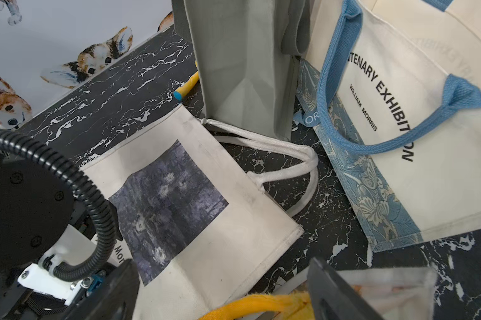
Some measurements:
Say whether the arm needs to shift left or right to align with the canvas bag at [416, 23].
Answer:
right
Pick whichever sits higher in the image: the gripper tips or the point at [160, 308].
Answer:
the gripper tips
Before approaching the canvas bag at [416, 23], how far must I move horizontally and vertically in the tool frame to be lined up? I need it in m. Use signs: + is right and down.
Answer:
[0.267, -0.102]
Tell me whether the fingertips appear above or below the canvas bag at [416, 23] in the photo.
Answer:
below
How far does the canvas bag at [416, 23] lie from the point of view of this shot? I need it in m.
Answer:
0.295
